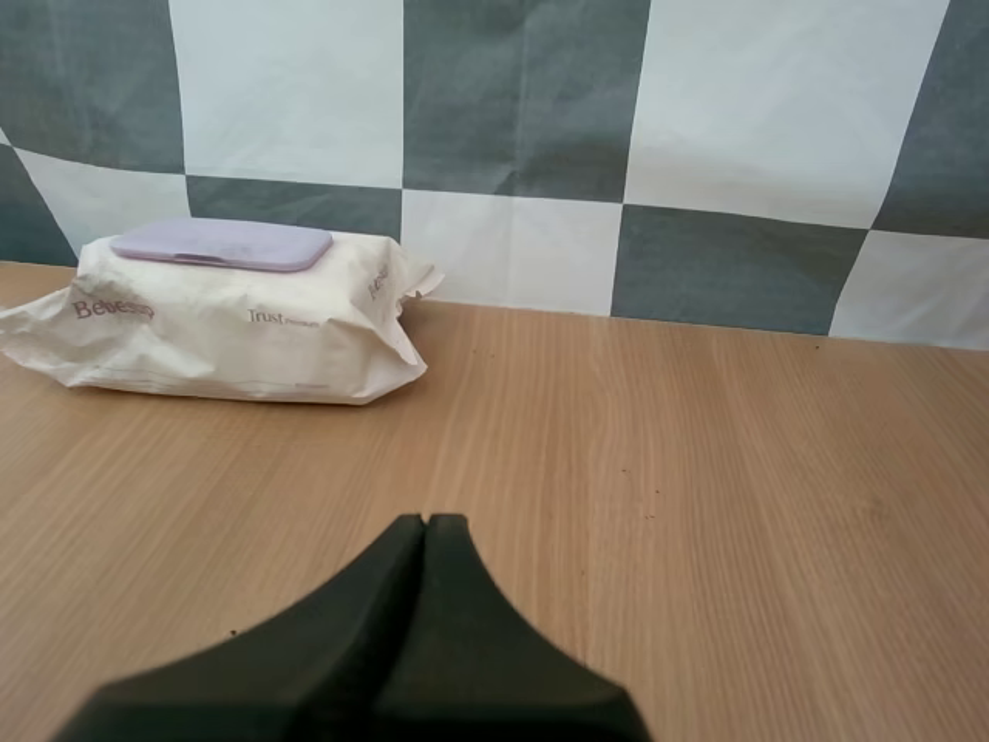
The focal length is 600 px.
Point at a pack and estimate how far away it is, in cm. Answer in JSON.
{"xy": [215, 319], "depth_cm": 30.9}
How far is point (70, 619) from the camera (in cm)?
23.1
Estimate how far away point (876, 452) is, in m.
0.332
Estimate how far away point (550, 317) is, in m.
0.442
